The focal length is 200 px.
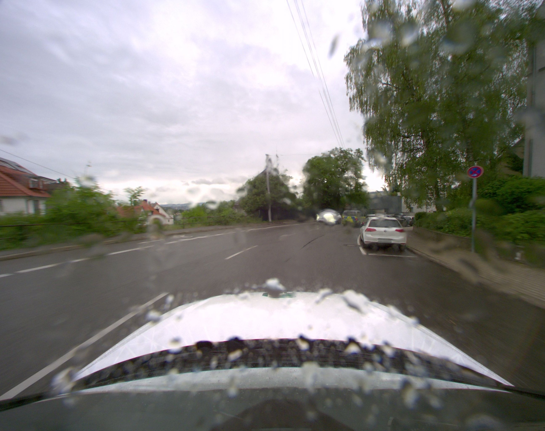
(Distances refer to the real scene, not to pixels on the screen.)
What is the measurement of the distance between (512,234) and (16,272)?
13.3 meters

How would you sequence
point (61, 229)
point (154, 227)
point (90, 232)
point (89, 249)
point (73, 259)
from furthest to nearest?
1. point (154, 227)
2. point (90, 232)
3. point (61, 229)
4. point (89, 249)
5. point (73, 259)

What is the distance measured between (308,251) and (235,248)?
3.08 meters

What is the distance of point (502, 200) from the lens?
867 cm

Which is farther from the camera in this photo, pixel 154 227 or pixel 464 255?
pixel 154 227

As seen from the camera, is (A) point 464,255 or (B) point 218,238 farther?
(B) point 218,238

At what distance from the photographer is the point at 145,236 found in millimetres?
11016

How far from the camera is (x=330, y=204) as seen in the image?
40222mm

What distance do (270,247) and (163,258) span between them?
167 inches

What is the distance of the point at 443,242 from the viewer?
952 cm

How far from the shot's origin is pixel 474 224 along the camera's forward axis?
25.7 feet

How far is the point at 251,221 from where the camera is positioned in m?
23.5

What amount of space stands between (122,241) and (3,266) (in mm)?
4349

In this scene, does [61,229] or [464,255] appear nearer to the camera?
[464,255]

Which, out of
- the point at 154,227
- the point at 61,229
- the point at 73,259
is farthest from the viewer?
the point at 154,227

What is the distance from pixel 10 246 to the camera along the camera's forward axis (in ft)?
23.9

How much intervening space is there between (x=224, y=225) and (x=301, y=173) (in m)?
25.7

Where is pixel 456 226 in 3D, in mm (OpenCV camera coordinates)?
(7797, 530, 8843)

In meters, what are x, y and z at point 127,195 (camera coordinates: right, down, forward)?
(-9.24, -1.16, 12.64)

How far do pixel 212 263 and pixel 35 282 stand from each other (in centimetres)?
368

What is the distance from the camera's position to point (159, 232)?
12711 millimetres

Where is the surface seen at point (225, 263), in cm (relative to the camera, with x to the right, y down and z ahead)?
(-157, 150, 634)

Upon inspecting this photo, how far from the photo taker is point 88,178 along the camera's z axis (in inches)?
445
